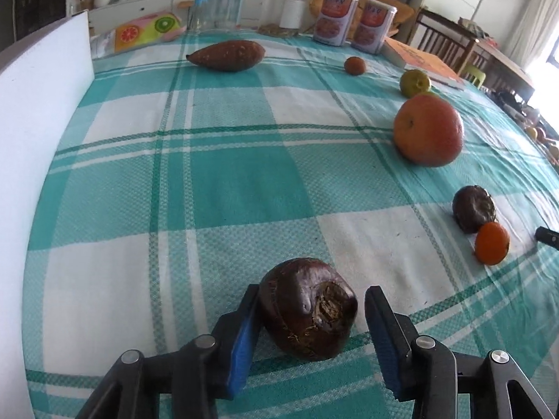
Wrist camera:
(1) Which should a helper touch first if told to work through the objects from right to left in this photo, the small orange at (491, 247) or the sweet potato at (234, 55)?
Solution: the small orange
(2) Drawing a vertical line through the sweet potato, how many of the small orange at (491, 247) and the sweet potato lie strictly to its right in the picture: none or one?
Solution: one
(3) Were the photo printed and hung upside down on a wall, which of the sweet potato or the small orange at (491, 247) would be seen nearer the floor?
Solution: the sweet potato
(4) Would the sweet potato need a longer hook than the dark brown beetroot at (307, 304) to pull it in to the camera?
Solution: yes
(5) Stretching a string straight from the camera to each, which of the dark brown beetroot or the sweet potato needs more string?
Solution: the sweet potato
